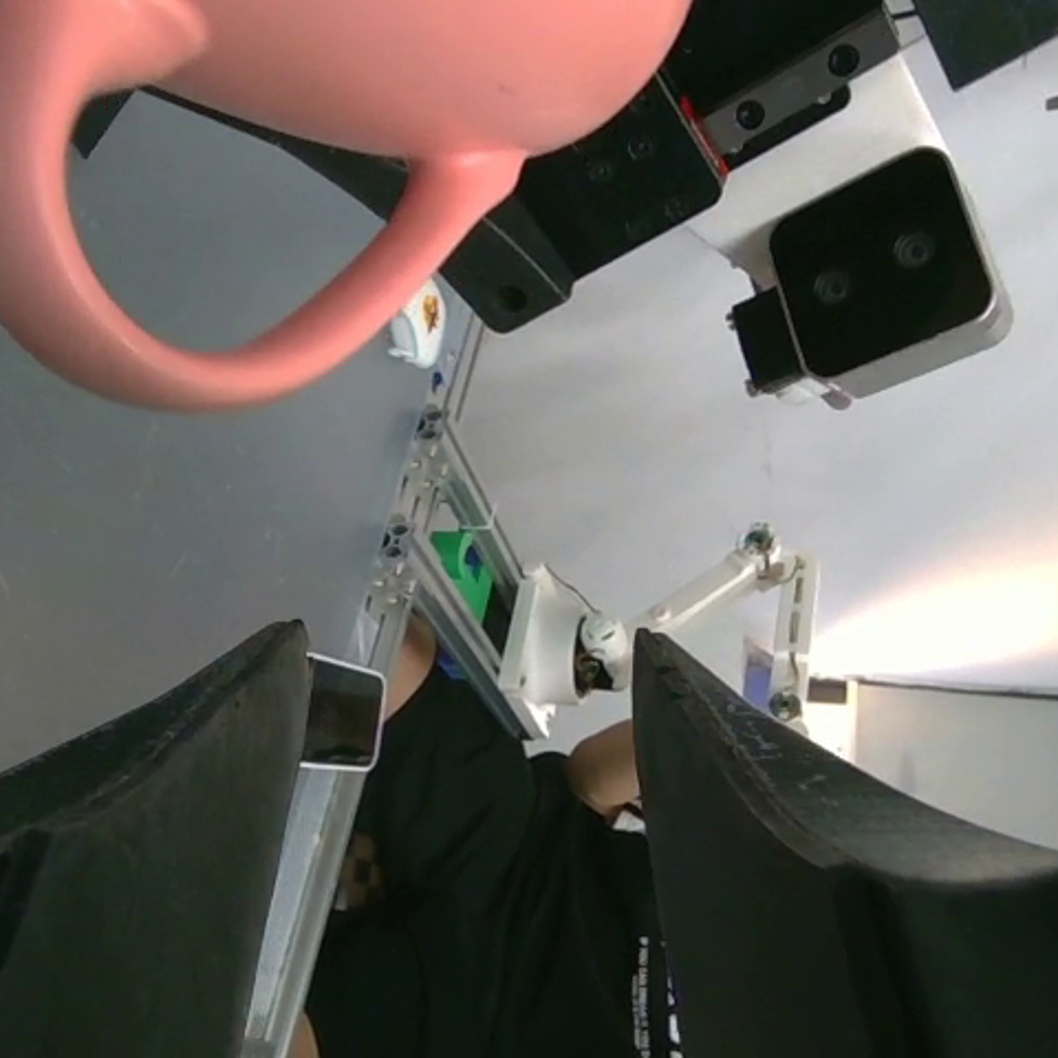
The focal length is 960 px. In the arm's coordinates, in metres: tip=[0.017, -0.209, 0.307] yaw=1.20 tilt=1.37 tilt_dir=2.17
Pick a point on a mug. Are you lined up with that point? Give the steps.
Mug: at (459, 87)
Spot straight below the gripper: left of the image
Error right in the image ≈ -0.040 m (measured in the arm's xy plane; from this camera angle, the point appears right of the landing spot)
Error up in the image ≈ 0.067 m
Image right, in the arm's axes = (cos(yaw), sin(yaw)) = (cos(1.20), sin(1.20)) = (0.362, 0.932)
Image up, in the arm's axes = (-sin(yaw), cos(yaw)) = (-0.932, 0.362)
Move = error right × image right + error up × image up = -0.040 × (0.362, 0.932) + 0.067 × (-0.932, 0.362) = (-0.077, -0.013) m
New position = tip + move = (0.017, -0.209) + (-0.077, -0.013) = (-0.060, -0.222) m
Length of the move = √((-0.077)² + (-0.013)²) = 0.078 m
Lined up (within 0.02 m)? 0.078 ≥ 0.02, so no
